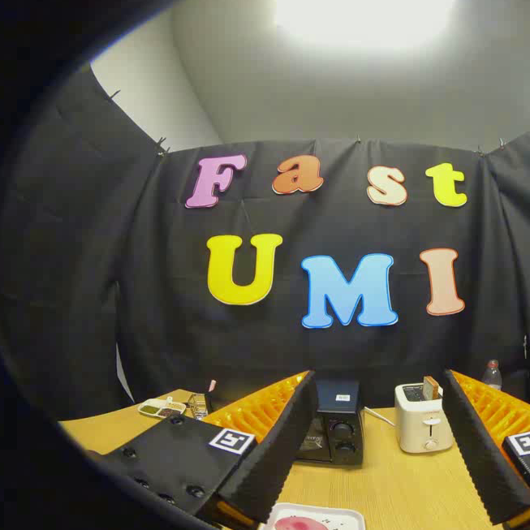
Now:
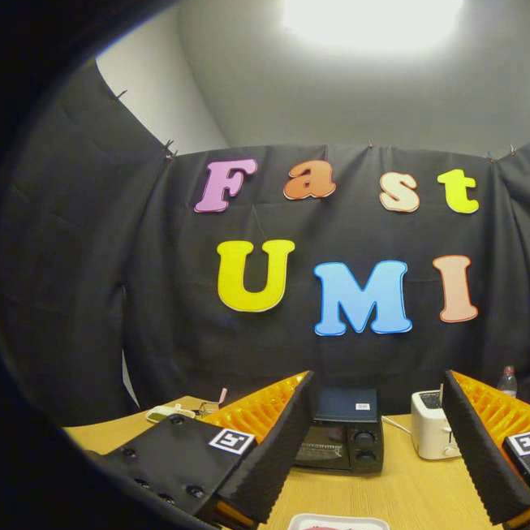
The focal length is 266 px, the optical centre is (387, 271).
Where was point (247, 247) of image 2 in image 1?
[236, 241]
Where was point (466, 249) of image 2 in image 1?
[453, 242]
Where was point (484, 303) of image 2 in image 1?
[471, 297]
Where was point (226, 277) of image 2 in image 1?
[215, 271]
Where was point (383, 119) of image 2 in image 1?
[375, 114]
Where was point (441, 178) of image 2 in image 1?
[429, 172]
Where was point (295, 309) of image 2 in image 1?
[283, 302]
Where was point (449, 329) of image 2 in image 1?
[435, 322]
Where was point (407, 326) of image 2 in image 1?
[393, 319]
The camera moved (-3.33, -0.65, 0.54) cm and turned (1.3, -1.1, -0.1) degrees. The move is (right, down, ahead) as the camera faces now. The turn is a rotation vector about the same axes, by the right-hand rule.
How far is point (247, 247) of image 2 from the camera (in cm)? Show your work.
In image 1: (236, 241)
Lens distortion: too large to triangulate
Estimated depth ≈ 94.9 cm
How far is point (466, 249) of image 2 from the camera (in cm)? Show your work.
In image 1: (453, 242)
Lens distortion: too large to triangulate
Estimated depth ≈ 110.1 cm
